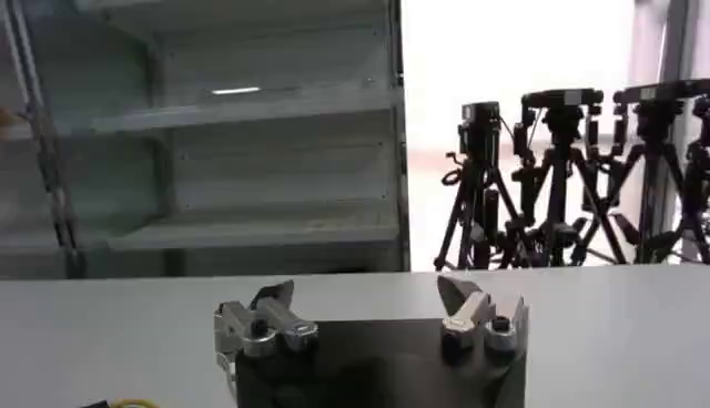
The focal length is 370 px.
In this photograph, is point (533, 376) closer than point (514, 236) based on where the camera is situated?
Yes

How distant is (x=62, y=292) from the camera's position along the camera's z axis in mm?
585

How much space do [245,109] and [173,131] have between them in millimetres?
577

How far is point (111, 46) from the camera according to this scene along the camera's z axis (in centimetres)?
119.8

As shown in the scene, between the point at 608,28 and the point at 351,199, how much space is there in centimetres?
120.4

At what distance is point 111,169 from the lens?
3.865ft

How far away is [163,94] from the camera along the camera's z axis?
1.411 m

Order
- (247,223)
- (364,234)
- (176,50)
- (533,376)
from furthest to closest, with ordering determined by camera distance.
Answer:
1. (176,50)
2. (247,223)
3. (364,234)
4. (533,376)

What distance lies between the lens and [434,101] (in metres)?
1.450

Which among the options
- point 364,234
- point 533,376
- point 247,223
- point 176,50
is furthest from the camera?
point 176,50

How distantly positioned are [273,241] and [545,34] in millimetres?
1304

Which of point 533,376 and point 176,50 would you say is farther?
point 176,50

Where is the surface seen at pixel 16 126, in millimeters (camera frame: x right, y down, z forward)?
(-1056, -259, 1119)

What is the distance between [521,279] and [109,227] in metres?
1.209

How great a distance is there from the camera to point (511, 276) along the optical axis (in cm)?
52.5

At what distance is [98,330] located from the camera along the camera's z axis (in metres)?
0.454

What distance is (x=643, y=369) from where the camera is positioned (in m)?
0.318

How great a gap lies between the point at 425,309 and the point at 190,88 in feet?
4.389

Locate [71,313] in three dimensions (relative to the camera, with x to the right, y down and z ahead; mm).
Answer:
(-404, 143, 509)

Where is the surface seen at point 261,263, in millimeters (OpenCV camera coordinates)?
(-388, 206, 1453)

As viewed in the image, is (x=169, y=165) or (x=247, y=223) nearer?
(x=247, y=223)

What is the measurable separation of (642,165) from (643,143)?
0.158 metres

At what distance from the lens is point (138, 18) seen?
116.8cm
